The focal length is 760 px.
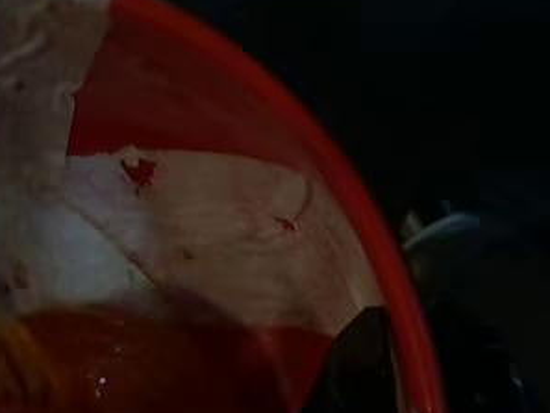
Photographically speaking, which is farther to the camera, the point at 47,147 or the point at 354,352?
the point at 47,147

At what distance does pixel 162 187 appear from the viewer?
13.9 cm

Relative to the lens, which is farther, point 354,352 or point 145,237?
point 145,237

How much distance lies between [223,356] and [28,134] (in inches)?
2.06

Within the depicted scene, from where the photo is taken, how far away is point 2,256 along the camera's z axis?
0.148 meters

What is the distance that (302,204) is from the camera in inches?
4.83

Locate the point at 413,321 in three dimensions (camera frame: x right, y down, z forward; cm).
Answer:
(1.5, 1.2, 7.7)

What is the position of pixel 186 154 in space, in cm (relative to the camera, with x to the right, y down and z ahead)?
(-1.4, -0.9, 13.1)

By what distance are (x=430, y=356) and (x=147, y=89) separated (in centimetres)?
6.0

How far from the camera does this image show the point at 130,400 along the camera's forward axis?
13.4 centimetres

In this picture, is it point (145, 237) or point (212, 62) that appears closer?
point (212, 62)

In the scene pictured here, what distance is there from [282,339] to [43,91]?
0.059 m

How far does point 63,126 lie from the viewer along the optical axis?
0.420ft

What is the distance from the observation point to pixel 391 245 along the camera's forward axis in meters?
0.082

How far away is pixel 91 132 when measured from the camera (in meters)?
0.130

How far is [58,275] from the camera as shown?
0.150m

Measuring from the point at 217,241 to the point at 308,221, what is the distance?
23 mm
